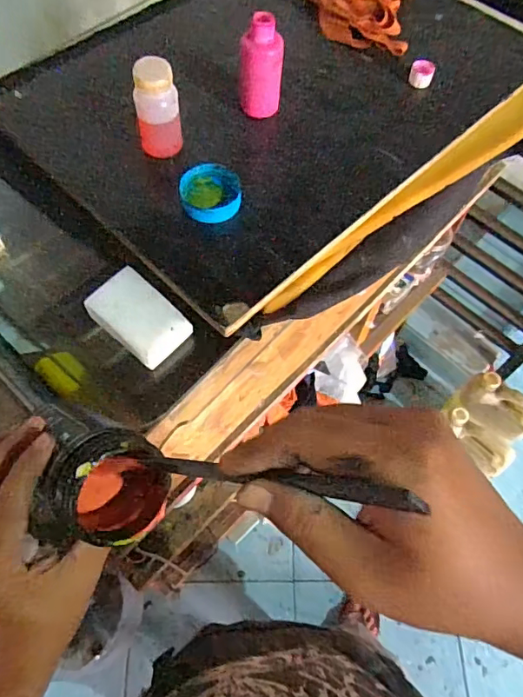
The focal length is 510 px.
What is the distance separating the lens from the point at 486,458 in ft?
3.88

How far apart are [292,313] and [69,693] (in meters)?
1.09

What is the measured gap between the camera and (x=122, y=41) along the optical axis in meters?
0.61

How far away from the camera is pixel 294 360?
2.260ft

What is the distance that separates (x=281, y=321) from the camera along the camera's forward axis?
0.52 metres

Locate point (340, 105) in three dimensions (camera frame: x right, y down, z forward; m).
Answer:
(0.095, -0.295, 0.619)

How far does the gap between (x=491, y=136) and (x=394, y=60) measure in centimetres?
16.5

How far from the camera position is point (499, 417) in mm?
1228

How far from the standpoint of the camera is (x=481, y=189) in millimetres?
895

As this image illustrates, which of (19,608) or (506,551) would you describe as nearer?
(506,551)

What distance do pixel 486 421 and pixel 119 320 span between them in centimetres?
103.0

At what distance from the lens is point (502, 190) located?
1.24 metres

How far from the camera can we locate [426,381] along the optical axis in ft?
5.05

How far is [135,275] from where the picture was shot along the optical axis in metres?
0.49

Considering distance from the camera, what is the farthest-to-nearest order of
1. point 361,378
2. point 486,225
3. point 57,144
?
1. point 486,225
2. point 361,378
3. point 57,144

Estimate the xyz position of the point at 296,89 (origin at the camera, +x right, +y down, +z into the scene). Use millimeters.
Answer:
(43, -315, 620)

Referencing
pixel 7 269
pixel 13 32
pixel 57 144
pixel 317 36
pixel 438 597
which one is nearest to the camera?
pixel 438 597

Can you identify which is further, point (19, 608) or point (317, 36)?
point (317, 36)

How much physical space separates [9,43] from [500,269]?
149.3 centimetres

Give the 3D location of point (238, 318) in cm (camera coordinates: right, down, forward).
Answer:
(-2.1, -2.7, 46.6)

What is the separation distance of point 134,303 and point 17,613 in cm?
27.7

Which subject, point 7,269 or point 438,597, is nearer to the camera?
point 438,597

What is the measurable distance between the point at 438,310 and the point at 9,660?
4.542 feet
